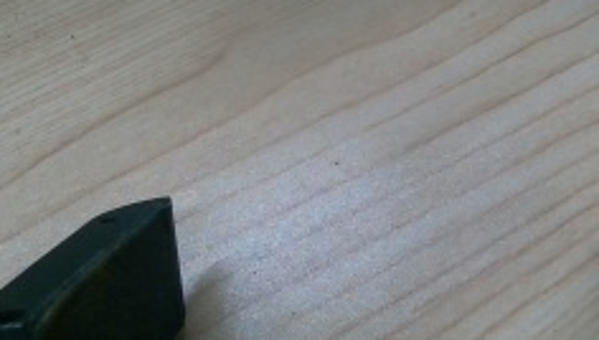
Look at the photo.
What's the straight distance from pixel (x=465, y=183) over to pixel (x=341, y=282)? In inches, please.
1.4
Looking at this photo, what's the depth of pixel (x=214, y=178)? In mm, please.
132
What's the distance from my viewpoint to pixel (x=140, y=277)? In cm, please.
8.3
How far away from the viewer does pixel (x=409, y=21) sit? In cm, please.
15.0
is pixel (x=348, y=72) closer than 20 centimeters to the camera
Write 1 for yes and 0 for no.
1
